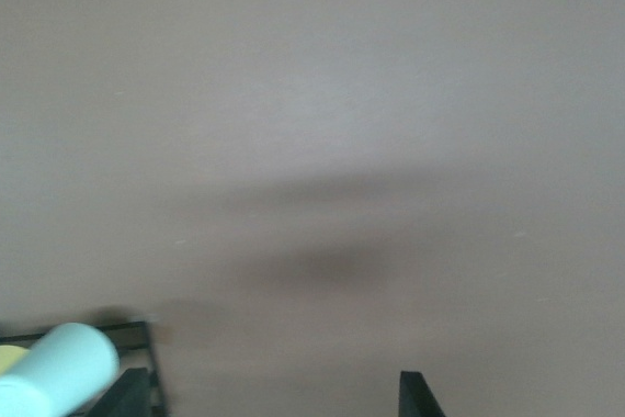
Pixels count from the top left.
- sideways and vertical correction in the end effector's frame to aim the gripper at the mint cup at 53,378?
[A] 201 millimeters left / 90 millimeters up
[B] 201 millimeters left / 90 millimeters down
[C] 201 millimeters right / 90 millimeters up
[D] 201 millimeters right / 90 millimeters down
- B
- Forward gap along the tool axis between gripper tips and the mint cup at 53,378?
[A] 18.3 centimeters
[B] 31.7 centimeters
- A
